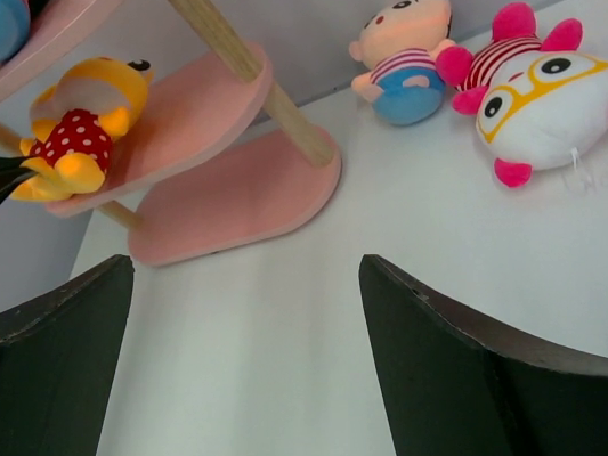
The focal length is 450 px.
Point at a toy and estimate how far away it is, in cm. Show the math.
Position in the image: (399, 45)
Endpoints: (398, 3), (406, 123)
Apparent size = √((406 - 398)² + (123 - 3)²) = 120 px
Physical size ≈ 15.4 cm
Depth = focal length × physical size / apparent size = 450 × 15.4 / 120 = 57.8 cm
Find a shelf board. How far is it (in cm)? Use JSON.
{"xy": [258, 190], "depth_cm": 63.2}
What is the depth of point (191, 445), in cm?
50.8
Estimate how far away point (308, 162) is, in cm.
59.2
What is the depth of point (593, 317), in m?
0.351
